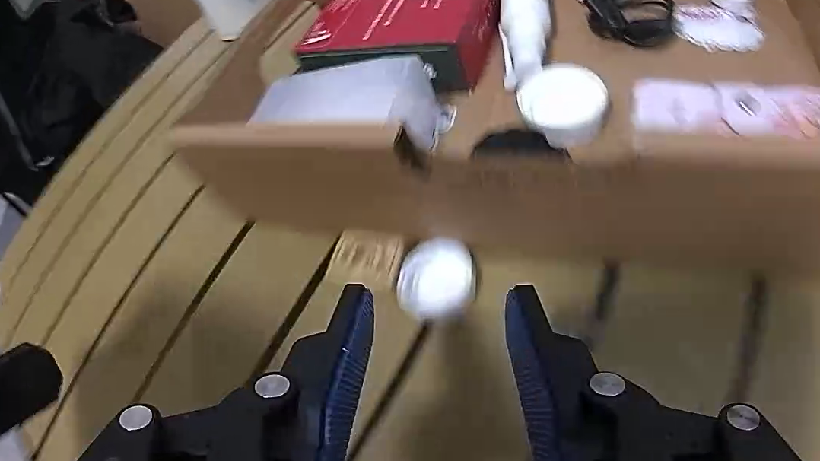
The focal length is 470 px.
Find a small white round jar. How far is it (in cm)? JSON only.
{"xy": [438, 284], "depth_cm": 17.2}
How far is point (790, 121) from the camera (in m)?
0.154
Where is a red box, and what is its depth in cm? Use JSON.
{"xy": [410, 7], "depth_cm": 24.9}
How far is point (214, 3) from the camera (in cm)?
35.1
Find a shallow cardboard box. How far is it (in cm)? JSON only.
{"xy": [600, 205], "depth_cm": 13.5}
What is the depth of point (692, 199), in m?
0.121
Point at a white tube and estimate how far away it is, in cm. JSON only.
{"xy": [524, 11], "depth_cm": 24.0}
